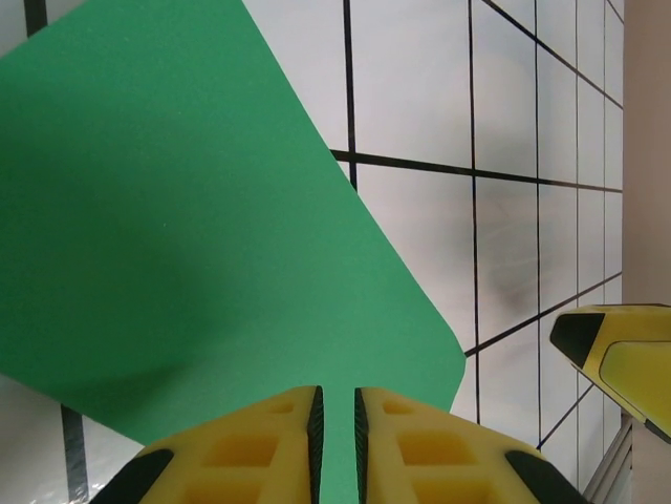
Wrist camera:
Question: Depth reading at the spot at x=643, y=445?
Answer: approximately 0.553 metres

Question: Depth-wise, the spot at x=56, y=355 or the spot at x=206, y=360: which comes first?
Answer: the spot at x=56, y=355

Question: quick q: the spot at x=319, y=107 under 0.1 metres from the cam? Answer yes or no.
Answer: no

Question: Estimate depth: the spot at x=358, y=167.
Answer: approximately 0.163 metres

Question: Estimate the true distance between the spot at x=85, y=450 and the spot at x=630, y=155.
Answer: approximately 0.642 metres

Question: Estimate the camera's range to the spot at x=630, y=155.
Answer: approximately 0.529 metres

